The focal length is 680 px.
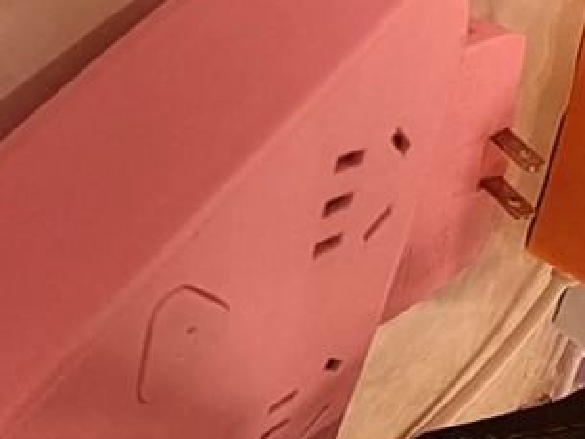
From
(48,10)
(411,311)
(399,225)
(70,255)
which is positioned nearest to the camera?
(70,255)

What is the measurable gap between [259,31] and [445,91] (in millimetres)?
35

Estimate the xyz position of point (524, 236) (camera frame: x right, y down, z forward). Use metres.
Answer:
(0.084, 0.007, 0.235)

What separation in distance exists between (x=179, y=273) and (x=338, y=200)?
1.18 inches

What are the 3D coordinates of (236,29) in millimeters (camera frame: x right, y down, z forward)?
(-7, -23, 81)

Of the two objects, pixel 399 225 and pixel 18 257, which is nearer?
pixel 18 257

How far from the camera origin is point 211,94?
0.075 metres

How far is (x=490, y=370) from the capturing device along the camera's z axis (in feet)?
0.847

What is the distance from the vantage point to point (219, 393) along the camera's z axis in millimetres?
86

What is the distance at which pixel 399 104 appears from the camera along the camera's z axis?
0.300 ft

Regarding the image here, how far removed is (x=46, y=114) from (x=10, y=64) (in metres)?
0.015

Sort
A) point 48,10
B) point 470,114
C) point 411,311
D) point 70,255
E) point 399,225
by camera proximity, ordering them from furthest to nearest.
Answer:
point 411,311 > point 470,114 > point 399,225 > point 48,10 > point 70,255

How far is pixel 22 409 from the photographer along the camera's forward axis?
0.058 m

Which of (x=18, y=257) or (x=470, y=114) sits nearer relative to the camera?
(x=18, y=257)

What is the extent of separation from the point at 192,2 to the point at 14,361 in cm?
5.0

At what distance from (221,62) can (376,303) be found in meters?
0.056

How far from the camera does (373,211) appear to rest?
0.324 ft

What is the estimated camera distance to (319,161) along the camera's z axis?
3.18 inches

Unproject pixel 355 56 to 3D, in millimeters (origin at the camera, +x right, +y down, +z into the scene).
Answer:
(8, -19, 78)

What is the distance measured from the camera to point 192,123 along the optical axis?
0.073 metres

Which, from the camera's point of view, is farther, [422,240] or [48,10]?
[422,240]

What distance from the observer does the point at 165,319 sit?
0.228 ft
